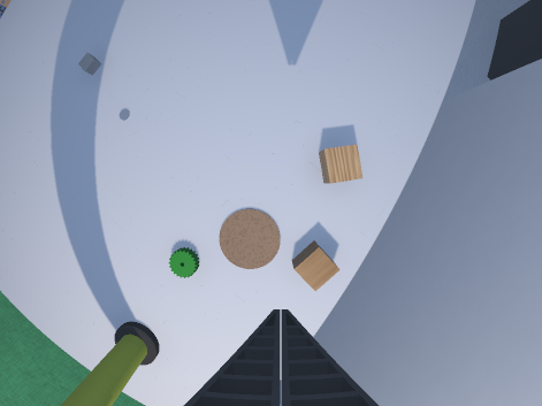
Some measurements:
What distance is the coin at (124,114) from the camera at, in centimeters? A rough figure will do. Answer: 42
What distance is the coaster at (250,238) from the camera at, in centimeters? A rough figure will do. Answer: 43
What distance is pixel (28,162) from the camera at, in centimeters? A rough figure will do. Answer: 43
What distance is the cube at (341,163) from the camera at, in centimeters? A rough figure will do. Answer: 38
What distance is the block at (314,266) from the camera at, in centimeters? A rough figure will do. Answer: 39
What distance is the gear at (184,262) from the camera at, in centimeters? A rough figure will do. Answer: 41
